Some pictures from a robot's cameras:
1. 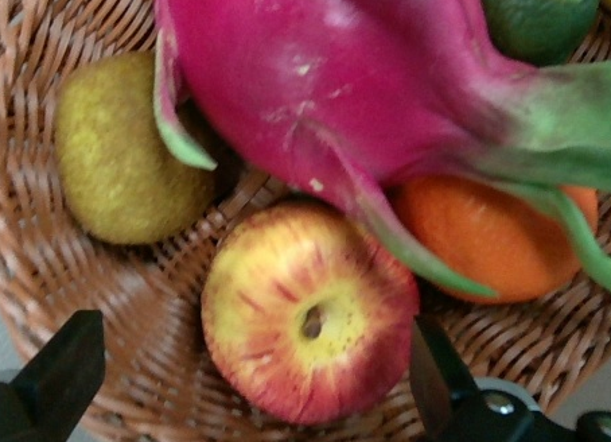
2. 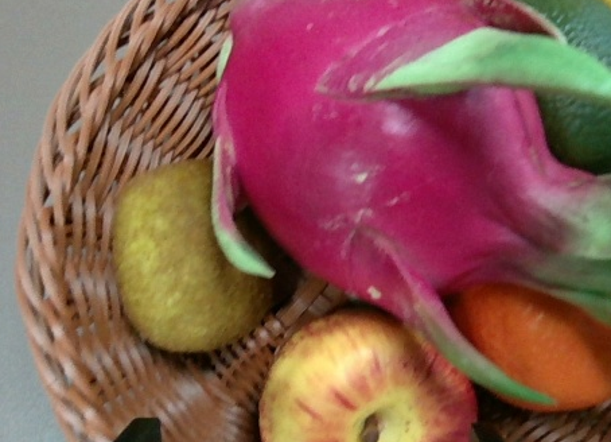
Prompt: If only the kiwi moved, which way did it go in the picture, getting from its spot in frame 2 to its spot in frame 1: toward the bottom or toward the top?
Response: toward the top

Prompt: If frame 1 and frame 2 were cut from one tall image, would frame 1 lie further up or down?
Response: down

